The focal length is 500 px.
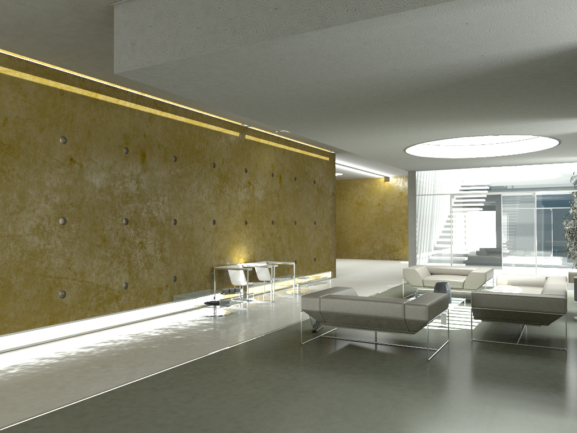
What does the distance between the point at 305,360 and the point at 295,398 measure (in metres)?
1.13

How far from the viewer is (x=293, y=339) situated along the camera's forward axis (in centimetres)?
609

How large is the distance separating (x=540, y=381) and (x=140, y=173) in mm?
5626

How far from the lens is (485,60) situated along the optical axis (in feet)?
13.0

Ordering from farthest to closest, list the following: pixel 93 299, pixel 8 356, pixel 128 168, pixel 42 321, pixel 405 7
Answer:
pixel 128 168 > pixel 93 299 > pixel 42 321 > pixel 8 356 > pixel 405 7

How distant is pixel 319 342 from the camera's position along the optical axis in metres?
5.94

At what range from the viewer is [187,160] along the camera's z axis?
322 inches

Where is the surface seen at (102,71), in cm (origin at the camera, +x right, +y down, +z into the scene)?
(-230, -179, 620)

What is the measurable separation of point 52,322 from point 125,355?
50.7 inches

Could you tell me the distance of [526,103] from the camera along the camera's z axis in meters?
5.39

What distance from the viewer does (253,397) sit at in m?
4.04

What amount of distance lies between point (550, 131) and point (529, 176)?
13.7ft

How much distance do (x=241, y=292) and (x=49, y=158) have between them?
138 inches

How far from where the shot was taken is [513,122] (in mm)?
6402

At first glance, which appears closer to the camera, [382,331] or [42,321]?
[382,331]

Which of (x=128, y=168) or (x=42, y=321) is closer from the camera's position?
(x=42, y=321)

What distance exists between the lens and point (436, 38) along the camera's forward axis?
3510 mm

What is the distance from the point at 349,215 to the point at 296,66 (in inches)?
657

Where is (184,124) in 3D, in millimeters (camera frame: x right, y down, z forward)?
(-1690, -1489, 8124)

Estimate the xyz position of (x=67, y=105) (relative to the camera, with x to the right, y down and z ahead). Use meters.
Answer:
(-2.75, -1.38, 6.23)

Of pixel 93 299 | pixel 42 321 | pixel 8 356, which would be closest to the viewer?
pixel 8 356

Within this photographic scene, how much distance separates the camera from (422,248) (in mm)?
11973

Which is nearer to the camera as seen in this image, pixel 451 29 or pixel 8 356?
pixel 451 29
